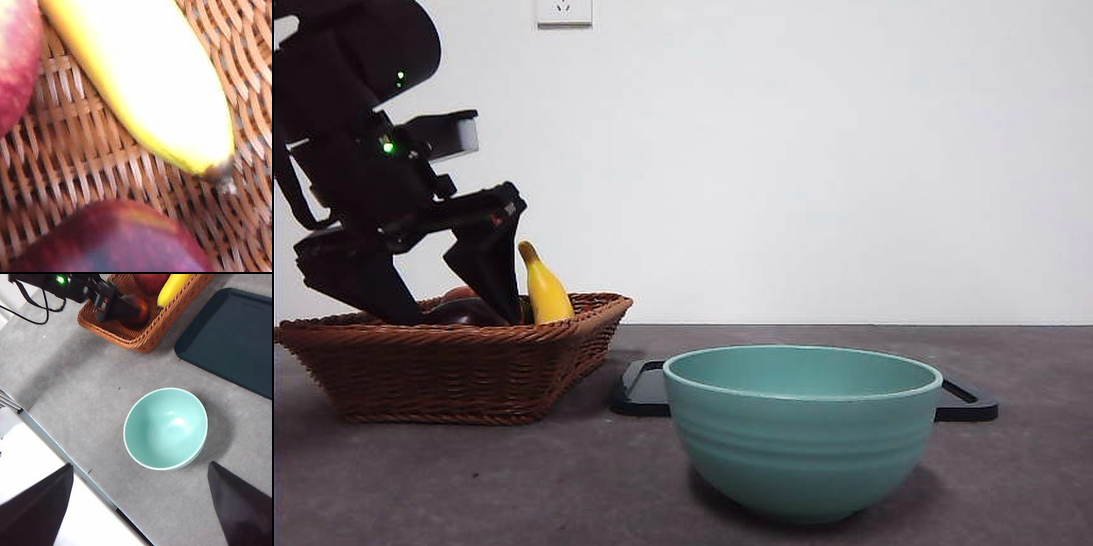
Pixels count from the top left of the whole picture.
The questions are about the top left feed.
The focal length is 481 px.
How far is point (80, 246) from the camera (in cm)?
11.6
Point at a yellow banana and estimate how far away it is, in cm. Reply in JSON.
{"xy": [121, 49], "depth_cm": 15.1}
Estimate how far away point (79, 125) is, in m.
0.183
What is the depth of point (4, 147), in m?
0.176
